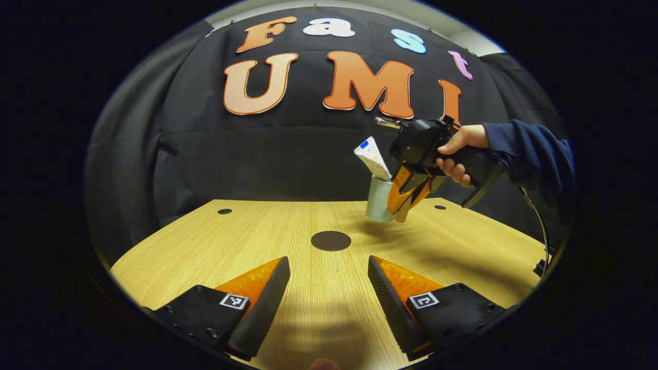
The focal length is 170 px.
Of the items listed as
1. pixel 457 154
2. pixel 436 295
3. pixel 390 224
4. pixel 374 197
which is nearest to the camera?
pixel 436 295

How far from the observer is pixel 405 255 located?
317mm

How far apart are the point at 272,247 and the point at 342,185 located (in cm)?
41.7

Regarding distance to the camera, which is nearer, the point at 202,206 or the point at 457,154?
the point at 457,154

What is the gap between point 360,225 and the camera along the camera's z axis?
0.48m

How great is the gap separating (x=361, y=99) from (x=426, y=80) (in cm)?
37.8

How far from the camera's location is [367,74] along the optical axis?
500mm

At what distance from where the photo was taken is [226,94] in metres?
0.48

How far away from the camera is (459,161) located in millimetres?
189

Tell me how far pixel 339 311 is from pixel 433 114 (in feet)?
2.81

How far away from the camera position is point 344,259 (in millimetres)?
315

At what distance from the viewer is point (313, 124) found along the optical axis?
1.882 feet

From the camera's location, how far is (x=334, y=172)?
2.135 feet

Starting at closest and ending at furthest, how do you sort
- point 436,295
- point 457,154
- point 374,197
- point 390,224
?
point 436,295 → point 457,154 → point 374,197 → point 390,224

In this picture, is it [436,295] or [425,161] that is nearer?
[436,295]

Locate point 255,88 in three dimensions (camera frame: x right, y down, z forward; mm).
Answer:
(-294, -454, 491)

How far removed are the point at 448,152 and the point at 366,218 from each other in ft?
1.28

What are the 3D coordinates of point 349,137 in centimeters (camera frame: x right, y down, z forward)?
(8.1, -22.4, 60.3)

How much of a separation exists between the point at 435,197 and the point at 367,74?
78.6 centimetres

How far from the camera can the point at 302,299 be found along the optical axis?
0.20m

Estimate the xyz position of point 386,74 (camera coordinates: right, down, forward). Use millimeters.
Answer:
(240, -543, 498)

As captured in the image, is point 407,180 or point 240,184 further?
point 240,184

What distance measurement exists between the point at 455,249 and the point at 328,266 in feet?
1.09
